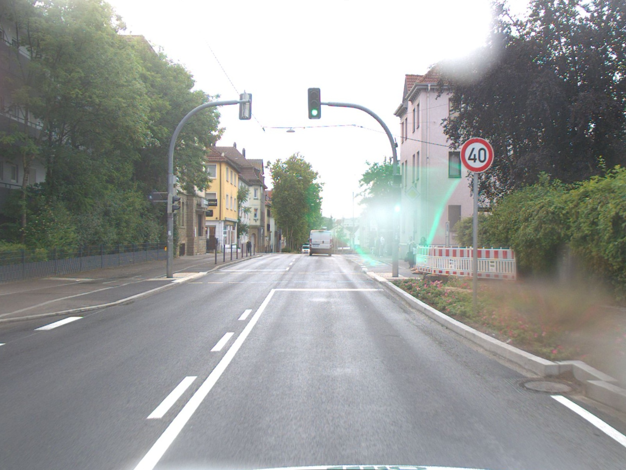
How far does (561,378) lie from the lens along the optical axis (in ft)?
21.7

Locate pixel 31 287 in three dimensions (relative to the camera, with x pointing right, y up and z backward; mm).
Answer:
(-7930, -1408, -18241)

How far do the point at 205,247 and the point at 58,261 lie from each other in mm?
30676

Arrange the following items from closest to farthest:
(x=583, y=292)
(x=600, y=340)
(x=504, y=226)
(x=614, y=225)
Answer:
(x=600, y=340), (x=614, y=225), (x=583, y=292), (x=504, y=226)

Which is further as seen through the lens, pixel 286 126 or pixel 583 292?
pixel 286 126

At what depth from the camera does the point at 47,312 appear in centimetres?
1230

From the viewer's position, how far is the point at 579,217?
14.4 m

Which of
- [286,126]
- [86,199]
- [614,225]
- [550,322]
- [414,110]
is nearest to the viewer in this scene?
[550,322]

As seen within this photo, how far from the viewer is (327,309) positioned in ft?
40.7

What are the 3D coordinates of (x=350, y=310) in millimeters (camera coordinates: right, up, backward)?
(742, -1412, -12353)

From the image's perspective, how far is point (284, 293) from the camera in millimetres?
15728

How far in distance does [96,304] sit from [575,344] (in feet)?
32.1

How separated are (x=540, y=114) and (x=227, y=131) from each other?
24.5 metres

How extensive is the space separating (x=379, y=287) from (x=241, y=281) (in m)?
5.05

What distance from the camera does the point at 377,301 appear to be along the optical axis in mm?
13932

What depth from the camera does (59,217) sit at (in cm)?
2381

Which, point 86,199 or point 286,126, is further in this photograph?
point 286,126

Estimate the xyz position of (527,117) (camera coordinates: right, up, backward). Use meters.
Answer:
(7.51, 3.91, -21.78)

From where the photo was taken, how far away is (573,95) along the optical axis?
2100 cm

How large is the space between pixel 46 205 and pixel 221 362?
63.4 ft

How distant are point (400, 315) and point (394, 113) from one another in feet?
125

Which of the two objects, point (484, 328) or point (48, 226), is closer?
point (484, 328)

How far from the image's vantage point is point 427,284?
16.3m
